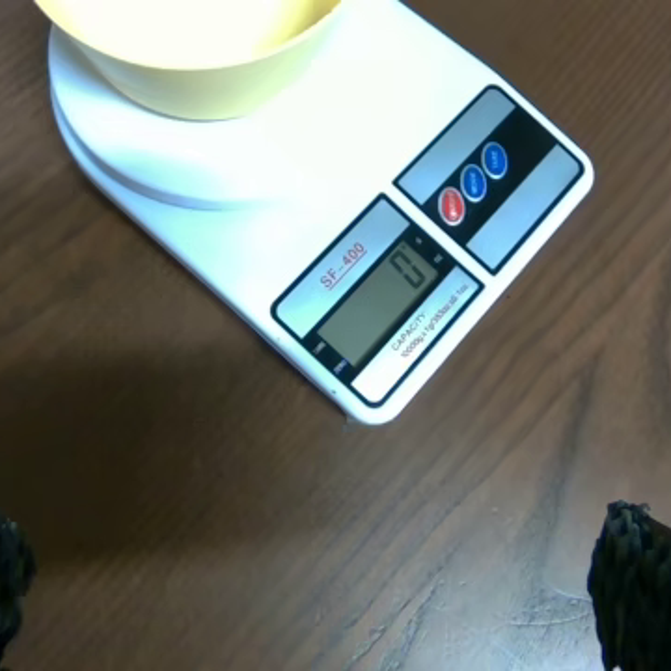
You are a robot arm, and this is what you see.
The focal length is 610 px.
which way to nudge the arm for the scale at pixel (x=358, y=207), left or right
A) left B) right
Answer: B)
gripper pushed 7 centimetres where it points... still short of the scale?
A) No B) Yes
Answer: B)
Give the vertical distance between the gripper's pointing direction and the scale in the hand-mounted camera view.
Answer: 1.3 centimetres up
